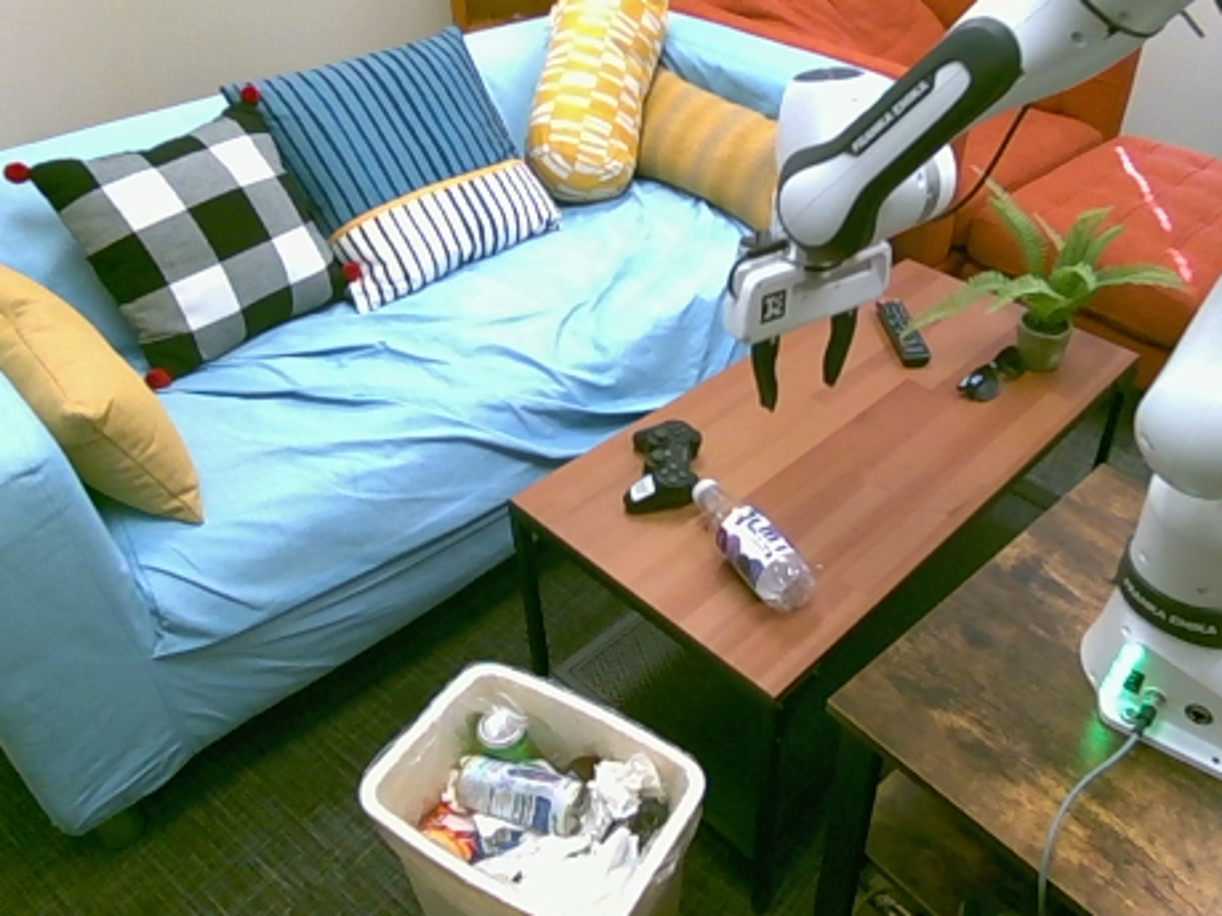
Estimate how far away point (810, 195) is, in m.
0.870
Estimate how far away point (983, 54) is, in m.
0.756
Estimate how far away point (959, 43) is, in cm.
76.5
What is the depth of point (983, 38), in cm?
75.5
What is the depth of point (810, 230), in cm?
87.9
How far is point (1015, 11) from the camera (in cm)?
75.3
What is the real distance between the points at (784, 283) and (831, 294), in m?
0.073
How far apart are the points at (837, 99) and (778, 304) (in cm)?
20.8
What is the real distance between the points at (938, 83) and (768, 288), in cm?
29.9
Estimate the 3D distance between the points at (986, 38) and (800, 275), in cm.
34.1
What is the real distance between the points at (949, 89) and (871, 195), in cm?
10.5
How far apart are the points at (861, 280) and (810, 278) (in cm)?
7.3
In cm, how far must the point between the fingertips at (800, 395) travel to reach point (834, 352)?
6.0
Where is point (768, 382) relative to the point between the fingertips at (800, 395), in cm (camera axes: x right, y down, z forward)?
-3.7, -1.5, -5.4
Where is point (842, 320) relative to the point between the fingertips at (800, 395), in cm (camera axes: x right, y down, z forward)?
4.3, -8.0, -2.9
